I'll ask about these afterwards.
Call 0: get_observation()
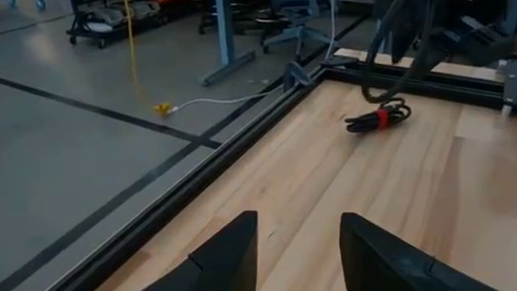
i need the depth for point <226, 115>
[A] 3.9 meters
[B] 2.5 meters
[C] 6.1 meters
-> [B] 2.5 meters
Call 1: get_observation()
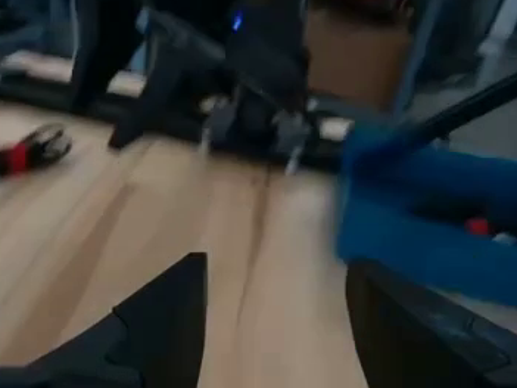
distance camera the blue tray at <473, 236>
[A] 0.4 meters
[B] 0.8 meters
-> [A] 0.4 meters
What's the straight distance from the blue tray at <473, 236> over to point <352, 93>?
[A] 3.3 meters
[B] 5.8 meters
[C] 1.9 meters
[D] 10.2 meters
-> [C] 1.9 meters
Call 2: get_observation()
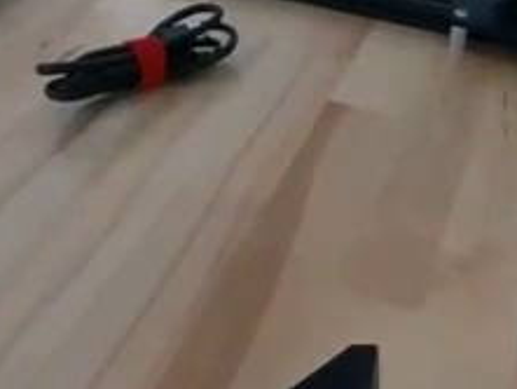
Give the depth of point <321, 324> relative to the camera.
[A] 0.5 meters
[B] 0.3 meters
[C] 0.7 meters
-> [B] 0.3 meters
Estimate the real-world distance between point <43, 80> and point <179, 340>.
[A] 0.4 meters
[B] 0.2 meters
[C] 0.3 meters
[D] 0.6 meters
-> [B] 0.2 meters
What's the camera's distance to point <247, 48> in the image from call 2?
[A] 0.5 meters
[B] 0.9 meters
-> [A] 0.5 meters
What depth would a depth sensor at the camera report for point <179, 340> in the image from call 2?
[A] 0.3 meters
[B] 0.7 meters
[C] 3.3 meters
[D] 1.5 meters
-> [A] 0.3 meters
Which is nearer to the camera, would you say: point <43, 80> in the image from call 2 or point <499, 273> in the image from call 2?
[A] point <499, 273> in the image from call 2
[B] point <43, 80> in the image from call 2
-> [A] point <499, 273> in the image from call 2
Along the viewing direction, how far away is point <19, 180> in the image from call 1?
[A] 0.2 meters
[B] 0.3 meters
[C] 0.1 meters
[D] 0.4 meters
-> [D] 0.4 meters
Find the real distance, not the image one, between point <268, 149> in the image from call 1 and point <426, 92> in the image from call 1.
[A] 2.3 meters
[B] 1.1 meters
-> [A] 2.3 meters
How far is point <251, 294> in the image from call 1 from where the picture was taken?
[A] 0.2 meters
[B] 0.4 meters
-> [B] 0.4 meters
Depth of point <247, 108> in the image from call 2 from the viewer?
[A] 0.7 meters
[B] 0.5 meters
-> [B] 0.5 meters
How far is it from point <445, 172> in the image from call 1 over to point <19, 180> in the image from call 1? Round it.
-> 0.5 meters
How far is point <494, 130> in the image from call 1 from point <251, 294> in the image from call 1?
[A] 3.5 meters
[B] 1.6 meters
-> [A] 3.5 meters
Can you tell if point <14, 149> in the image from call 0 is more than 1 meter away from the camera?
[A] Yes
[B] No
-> [A] Yes
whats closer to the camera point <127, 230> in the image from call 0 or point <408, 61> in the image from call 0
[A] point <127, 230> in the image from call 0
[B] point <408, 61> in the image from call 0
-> [A] point <127, 230> in the image from call 0
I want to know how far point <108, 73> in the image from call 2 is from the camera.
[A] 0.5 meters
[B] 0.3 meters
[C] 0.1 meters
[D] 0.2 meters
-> [A] 0.5 meters
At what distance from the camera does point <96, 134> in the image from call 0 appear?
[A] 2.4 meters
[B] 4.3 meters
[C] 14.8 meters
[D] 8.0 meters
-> [A] 2.4 meters
